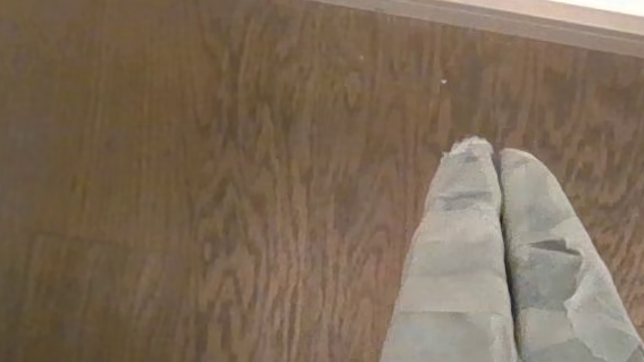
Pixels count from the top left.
Q: depth of pixel x=11, y=192
No need to be exact.
A: 0.65 m
Q: Please report the distance between the lens and pixel x=218, y=80. No need to be exact.
A: 0.63 m
Q: Guess how far pixel x=629, y=80 is from the lens. No need to be exact.
A: 0.60 m
Q: Tell me the distance between the camera and pixel x=90, y=353. No need to be exact.
A: 0.63 m
